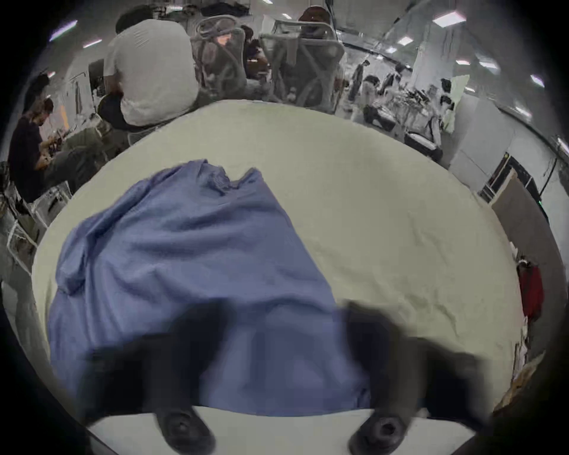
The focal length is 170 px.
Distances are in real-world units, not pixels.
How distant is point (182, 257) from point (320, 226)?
19.1 centimetres

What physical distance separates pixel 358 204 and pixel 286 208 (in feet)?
0.438

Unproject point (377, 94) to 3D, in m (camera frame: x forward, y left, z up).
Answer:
(2.440, -1.918, 2.773)

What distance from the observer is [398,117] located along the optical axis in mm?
2690

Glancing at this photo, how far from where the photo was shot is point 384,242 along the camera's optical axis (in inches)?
9.36

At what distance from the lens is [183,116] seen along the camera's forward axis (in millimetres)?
545

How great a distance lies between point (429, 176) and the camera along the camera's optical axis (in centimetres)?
46.7

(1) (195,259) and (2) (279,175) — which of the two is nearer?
(1) (195,259)

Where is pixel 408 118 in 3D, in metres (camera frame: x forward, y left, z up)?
(2.458, -2.646, 2.333)

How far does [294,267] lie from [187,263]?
0.402 ft

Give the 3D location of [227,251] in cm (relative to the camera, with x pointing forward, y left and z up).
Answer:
(18.8, 6.6, -2.8)

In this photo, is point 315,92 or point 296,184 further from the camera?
point 315,92

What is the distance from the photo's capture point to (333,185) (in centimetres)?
31.0

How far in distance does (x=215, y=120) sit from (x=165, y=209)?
472 millimetres

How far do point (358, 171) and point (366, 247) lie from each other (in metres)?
0.219

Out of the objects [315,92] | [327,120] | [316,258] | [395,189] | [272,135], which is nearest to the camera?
[316,258]

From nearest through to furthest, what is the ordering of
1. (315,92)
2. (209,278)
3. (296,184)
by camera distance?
1. (209,278)
2. (296,184)
3. (315,92)

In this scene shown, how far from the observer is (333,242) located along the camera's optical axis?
22.6cm

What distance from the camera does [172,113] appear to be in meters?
0.556

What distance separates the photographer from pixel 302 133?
467 mm

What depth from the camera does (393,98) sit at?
7.327 ft

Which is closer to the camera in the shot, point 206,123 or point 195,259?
point 195,259

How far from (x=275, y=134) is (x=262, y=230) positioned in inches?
14.00
